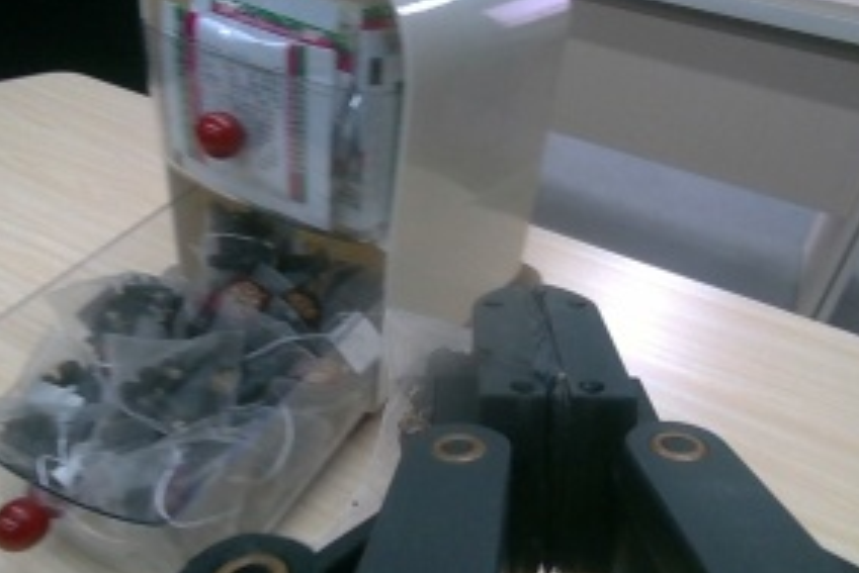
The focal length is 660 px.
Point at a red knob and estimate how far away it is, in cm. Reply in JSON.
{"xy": [19, 522], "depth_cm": 21.5}
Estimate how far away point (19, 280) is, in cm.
37.6
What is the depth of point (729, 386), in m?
0.38
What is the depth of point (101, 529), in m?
0.21
